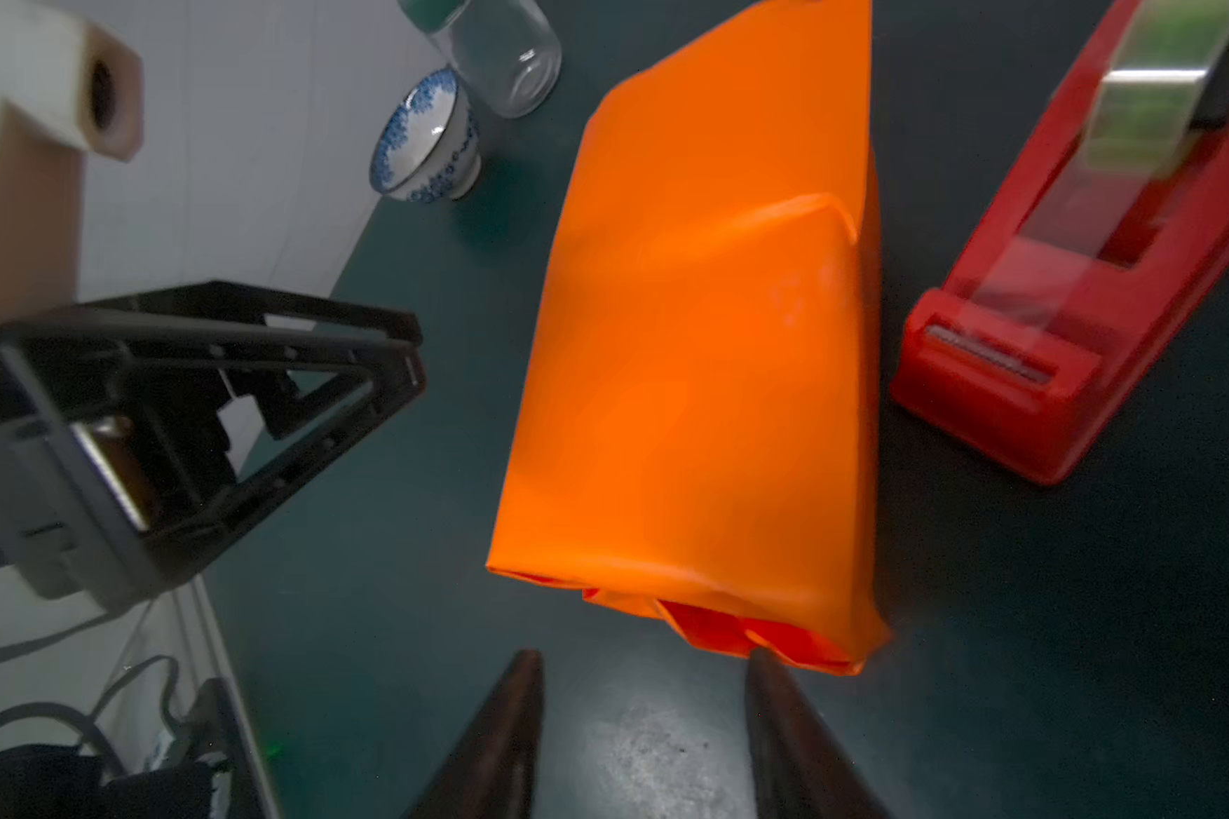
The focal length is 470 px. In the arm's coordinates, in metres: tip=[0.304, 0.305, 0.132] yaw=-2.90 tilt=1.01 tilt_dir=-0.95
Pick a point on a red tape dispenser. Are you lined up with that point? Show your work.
Red tape dispenser: at (1040, 365)
Spot straight below the gripper: (791, 658)
Gap right in the picture ~ 0.090 m
Gap up in the picture ~ 0.065 m
Picture right, in the arm's axes = (cos(yaw), sin(yaw)) = (cos(-2.90), sin(-2.90)) = (-0.971, -0.239)
Picture up, in the arm's axes = (-sin(yaw), cos(yaw)) = (0.239, -0.971)
Move = gap right * picture right + gap up * picture up = 0.090 * (-0.971, -0.239) + 0.065 * (0.239, -0.971) = (-0.072, -0.085) m
Goal = tip + move = (0.304, 0.305) + (-0.072, -0.085) = (0.232, 0.220) m
Distance to move = sqrt((-0.072)**2 + (-0.085)**2) = 0.111 m
Lined up (within 0.02 m)? 0.111 >= 0.02, so no
